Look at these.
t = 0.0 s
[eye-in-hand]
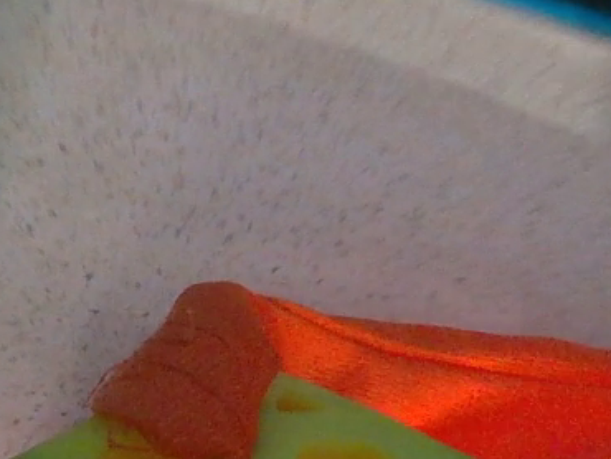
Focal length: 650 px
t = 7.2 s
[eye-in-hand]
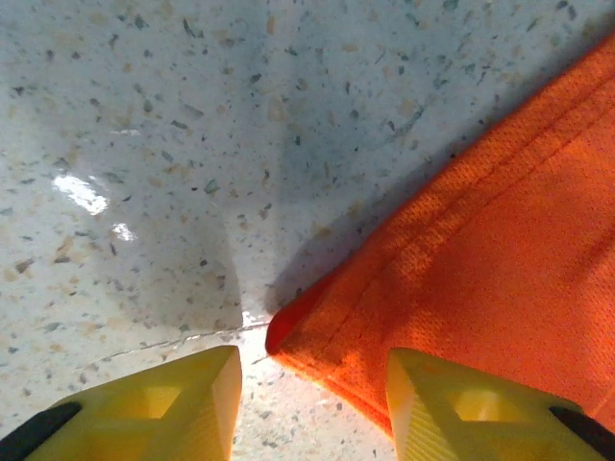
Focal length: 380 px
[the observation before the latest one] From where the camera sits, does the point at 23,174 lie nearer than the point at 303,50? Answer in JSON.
{"result": true}
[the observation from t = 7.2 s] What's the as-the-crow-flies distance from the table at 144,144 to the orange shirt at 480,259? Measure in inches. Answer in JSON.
{"result_in": 3.4}
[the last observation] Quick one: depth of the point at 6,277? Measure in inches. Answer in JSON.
{"result_in": 3.4}
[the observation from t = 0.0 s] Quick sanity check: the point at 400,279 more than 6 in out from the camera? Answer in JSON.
{"result": true}
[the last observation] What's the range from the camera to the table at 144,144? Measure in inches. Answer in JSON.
{"result_in": 3.2}
